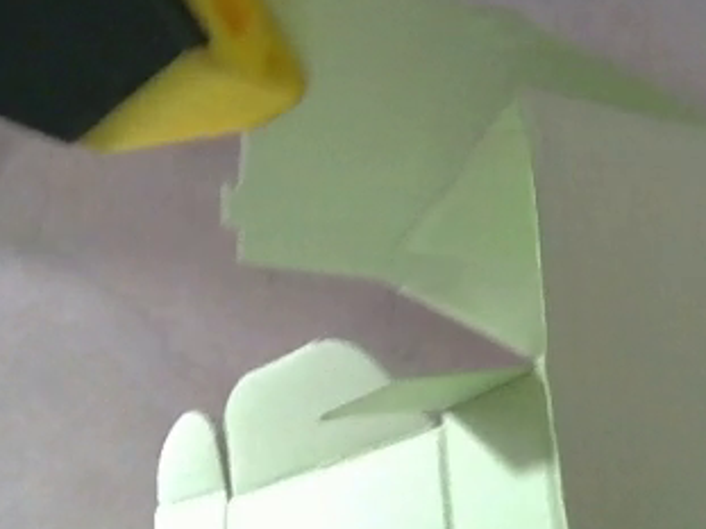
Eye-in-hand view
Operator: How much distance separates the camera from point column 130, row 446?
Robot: roughly 352 mm
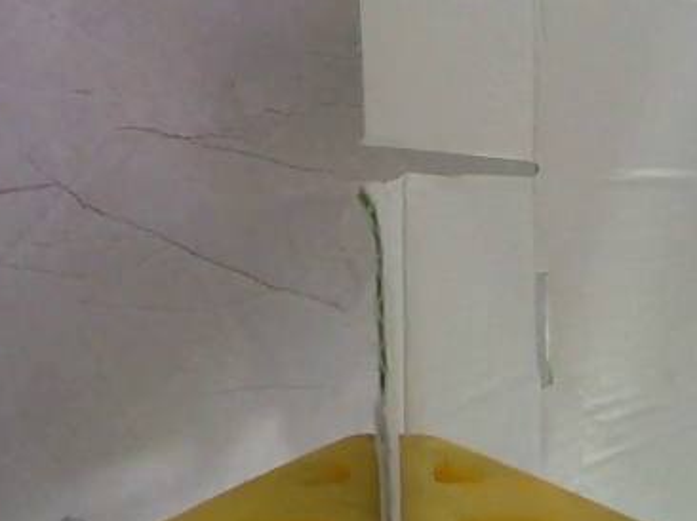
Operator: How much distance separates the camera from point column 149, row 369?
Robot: roughly 141 mm
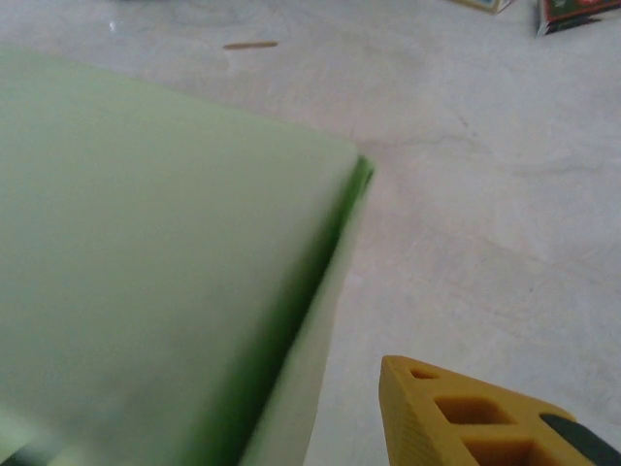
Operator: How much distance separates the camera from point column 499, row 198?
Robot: roughly 181 mm
